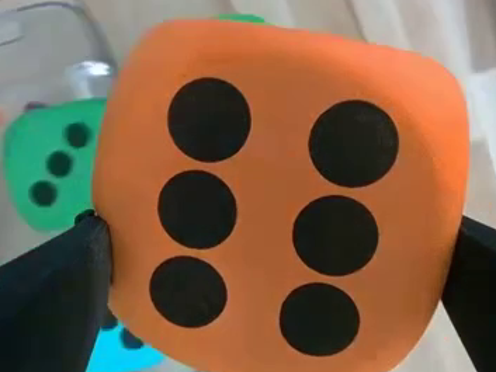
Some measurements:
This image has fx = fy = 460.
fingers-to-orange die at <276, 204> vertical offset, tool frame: up by 0.5 inches
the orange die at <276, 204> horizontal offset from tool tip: left by 0.1 inches
